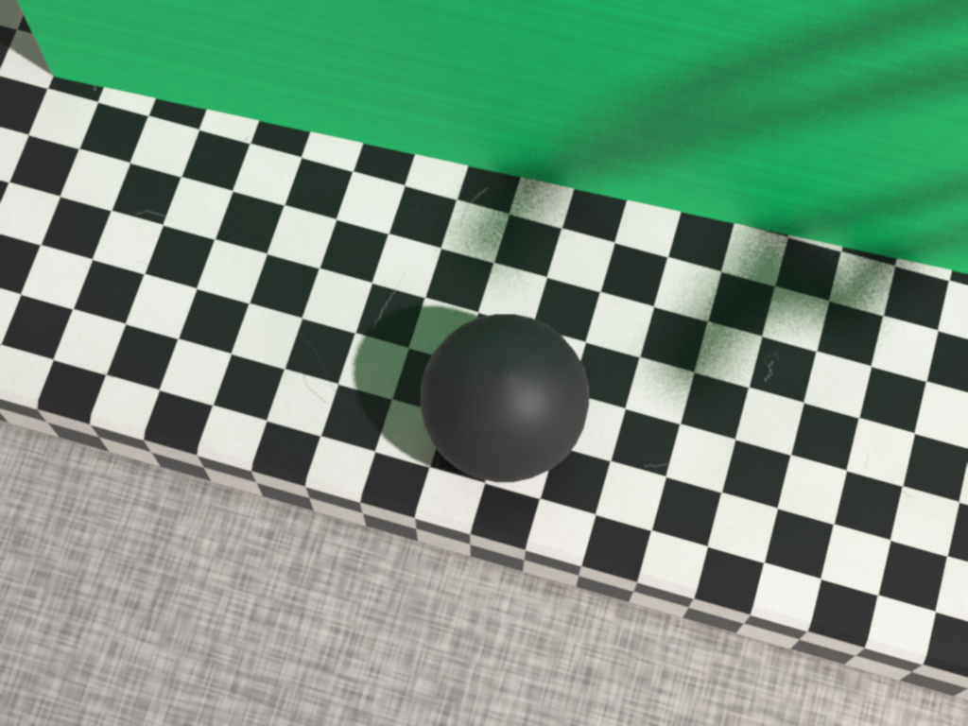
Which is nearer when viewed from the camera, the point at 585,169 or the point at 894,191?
the point at 894,191

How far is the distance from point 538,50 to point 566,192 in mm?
71

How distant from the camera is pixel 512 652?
118.6cm

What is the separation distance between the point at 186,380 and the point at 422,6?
11.7cm

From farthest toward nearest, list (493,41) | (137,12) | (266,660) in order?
(266,660)
(137,12)
(493,41)

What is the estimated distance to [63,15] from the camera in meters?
0.443

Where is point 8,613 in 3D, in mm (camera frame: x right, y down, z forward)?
(-316, 167, 1193)

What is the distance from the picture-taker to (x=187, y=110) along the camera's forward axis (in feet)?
1.561

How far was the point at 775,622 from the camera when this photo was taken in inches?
17.13

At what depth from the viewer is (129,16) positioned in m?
0.435

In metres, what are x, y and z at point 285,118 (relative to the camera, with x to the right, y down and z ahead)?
(-0.052, -0.064, 0.470)

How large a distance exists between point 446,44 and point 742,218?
0.320ft

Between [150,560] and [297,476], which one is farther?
[150,560]

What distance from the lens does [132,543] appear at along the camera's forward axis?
47.56 inches

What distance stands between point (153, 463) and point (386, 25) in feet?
0.451

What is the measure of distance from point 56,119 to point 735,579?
213 mm

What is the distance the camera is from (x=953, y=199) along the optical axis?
425mm

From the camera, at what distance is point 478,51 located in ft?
1.347

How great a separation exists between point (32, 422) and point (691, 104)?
190 mm

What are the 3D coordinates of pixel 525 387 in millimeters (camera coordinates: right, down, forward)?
(9, 5, 410)

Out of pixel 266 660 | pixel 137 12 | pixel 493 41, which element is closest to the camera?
pixel 493 41

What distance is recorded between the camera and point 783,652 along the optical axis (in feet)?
3.893
